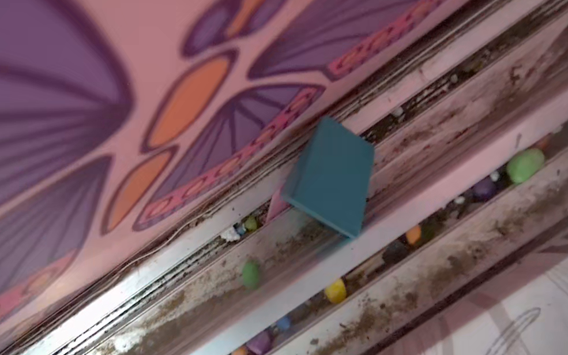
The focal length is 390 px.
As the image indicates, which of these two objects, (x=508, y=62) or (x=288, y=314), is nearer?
(x=288, y=314)

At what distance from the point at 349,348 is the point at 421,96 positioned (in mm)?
104

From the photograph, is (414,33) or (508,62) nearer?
(414,33)

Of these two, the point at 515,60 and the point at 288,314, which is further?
the point at 515,60

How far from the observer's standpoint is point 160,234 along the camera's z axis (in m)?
0.158

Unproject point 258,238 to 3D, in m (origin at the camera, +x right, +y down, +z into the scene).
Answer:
(-0.013, 0.026, 0.176)

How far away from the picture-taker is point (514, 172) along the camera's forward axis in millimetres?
168

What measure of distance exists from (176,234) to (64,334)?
0.069 m

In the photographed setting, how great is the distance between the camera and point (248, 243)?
0.574 feet

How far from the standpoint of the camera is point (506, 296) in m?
0.150

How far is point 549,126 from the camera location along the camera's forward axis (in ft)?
0.560

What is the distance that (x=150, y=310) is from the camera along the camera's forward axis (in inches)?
6.59

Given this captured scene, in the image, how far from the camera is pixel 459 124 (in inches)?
7.07

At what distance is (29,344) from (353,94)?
0.579ft

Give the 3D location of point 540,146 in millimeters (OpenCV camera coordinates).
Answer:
(99, -10, 171)

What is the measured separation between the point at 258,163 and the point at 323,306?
0.062 metres

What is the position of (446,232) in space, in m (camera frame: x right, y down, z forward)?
(0.064, 0.022, 0.164)

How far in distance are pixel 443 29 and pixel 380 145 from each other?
1.87 inches

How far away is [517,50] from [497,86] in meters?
0.015

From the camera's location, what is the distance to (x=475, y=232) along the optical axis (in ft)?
0.531

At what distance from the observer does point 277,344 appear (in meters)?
0.154
